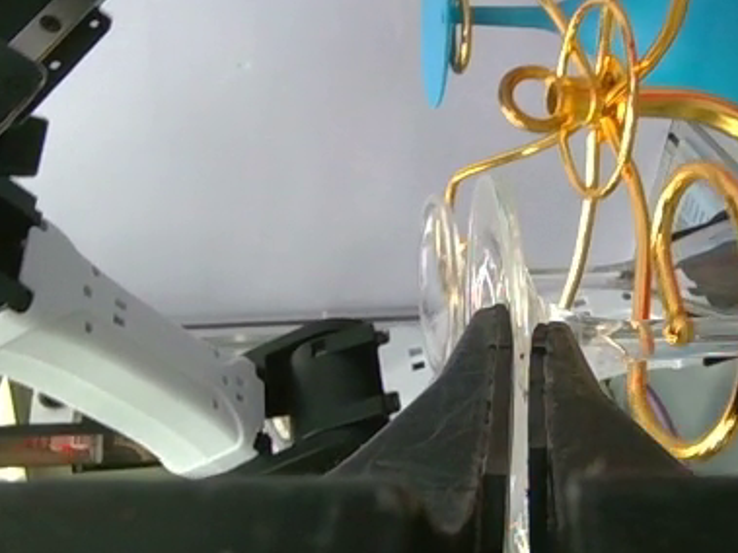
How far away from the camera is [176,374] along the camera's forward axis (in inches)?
19.07

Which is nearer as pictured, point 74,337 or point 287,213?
point 74,337

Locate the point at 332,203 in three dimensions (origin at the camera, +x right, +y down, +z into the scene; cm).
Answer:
(-3.0, -6.8, 79.7)

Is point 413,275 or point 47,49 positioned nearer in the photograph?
point 47,49

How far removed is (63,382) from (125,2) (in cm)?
33.6

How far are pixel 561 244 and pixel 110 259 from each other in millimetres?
428

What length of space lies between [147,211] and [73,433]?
20.0 centimetres

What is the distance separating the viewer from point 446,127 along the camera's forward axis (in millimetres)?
766

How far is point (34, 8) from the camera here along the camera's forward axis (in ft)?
0.93

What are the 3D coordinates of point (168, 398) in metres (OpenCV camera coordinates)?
(-0.102, 0.064, 0.481)

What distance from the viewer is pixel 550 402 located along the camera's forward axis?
96mm

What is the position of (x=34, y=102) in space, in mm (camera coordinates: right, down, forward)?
(-98, -53, 274)

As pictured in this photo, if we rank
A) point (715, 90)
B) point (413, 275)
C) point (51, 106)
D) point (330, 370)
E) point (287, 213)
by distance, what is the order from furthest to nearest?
1. point (413, 275)
2. point (287, 213)
3. point (51, 106)
4. point (330, 370)
5. point (715, 90)

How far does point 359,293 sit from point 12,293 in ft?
1.59

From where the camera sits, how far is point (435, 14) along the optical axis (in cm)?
33.2

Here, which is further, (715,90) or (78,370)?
(78,370)

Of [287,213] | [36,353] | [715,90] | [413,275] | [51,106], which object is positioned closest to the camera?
[715,90]

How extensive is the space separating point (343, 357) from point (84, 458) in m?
0.25

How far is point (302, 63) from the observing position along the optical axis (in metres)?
0.71

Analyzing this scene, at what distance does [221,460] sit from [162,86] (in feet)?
1.08

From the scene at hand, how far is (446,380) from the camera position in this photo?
10.6cm

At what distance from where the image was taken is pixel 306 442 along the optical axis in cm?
52.3

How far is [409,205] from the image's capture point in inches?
31.92
